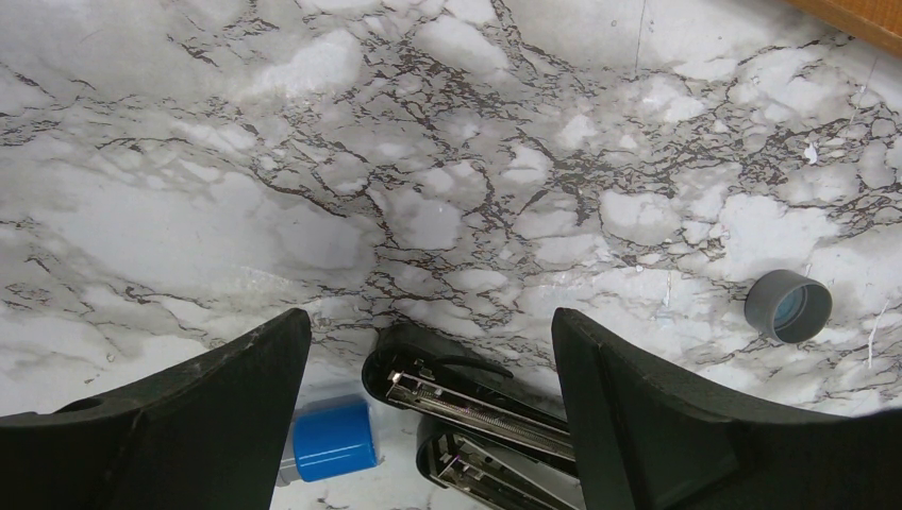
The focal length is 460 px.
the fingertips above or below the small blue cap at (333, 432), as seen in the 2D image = above
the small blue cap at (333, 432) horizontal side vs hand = left
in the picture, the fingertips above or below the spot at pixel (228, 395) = above
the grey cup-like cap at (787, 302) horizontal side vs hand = right
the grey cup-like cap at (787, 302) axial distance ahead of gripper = 46 mm
